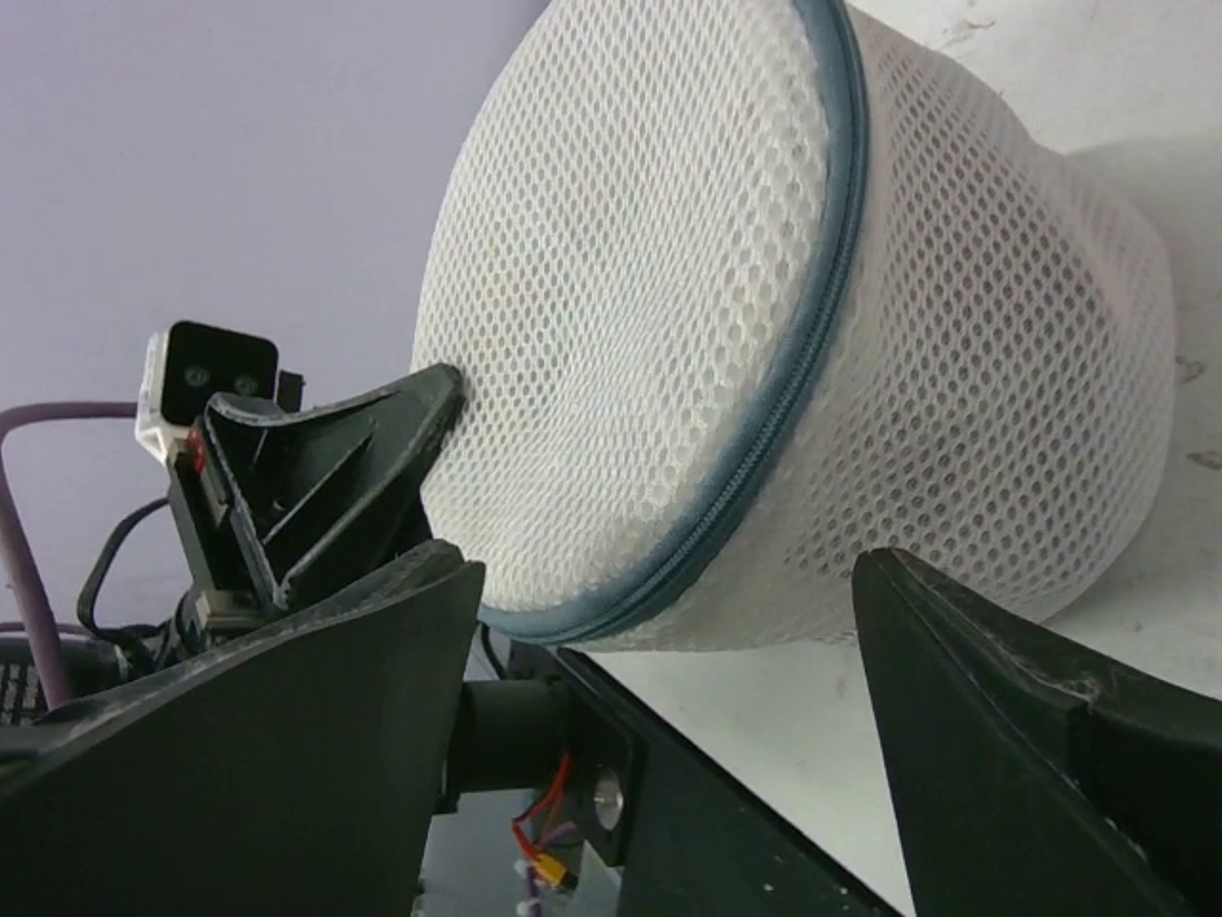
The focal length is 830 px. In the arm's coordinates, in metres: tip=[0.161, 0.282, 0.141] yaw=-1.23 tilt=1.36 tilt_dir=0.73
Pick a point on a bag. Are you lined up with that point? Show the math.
Bag: pixel (795, 314)
Where the gripper would land, going straight down: (676, 559)
Error right in the picture ≈ 0.035 m
Error up in the picture ≈ 0.035 m
Picture right, in the arm's axes = (cos(yaw), sin(yaw)) = (cos(-1.23), sin(-1.23)) = (0.334, -0.942)
Picture up, in the arm's axes = (-sin(yaw), cos(yaw)) = (0.942, 0.334)
Move = error right · picture right + error up · picture up = 0.035 · (0.334, -0.942) + 0.035 · (0.942, 0.334) = (0.045, -0.021) m
Goal = tip + move = (0.161, 0.282) + (0.045, -0.021) = (0.206, 0.261) m
Distance to move = √(0.045² + (-0.021)²) = 0.050 m
Lined up (within 0.02 m)? 0.050 ≥ 0.02, so no
